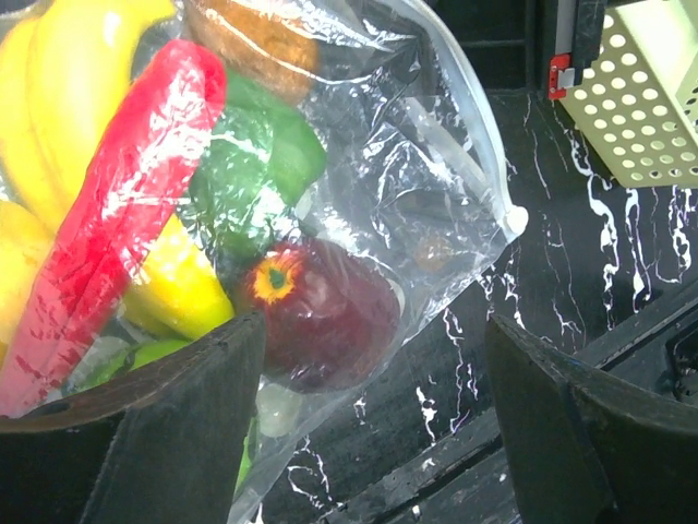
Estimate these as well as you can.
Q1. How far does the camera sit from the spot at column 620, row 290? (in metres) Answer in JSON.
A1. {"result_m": 0.40}

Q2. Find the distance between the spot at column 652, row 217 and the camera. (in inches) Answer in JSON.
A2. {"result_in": 16}

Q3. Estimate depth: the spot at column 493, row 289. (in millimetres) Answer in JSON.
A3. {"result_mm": 337}

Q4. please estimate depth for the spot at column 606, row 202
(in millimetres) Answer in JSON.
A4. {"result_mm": 387}

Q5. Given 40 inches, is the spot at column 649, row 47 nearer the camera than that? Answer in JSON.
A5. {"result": true}

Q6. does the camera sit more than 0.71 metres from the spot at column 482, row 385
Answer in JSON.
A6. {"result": false}

